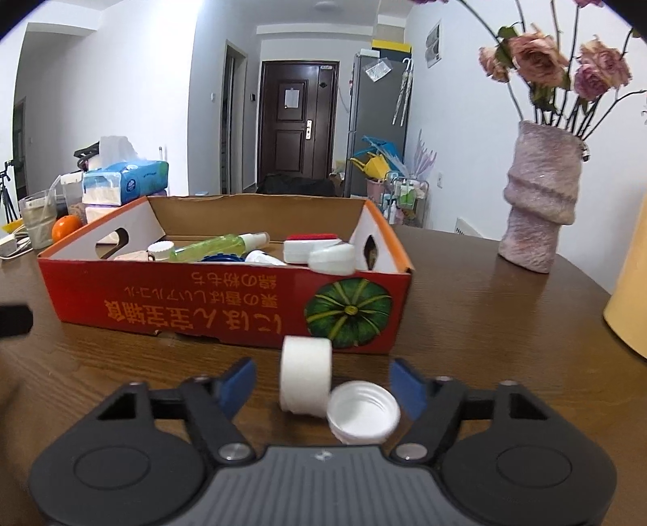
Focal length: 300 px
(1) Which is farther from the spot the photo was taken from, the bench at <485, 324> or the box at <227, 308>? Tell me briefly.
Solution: I'd go with the bench.
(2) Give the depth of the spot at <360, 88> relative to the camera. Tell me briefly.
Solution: Depth: 2401 mm.
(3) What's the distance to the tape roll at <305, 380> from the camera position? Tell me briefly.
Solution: Maybe 153 mm.
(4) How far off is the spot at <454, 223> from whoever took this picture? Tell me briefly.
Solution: Close to 1446 mm.
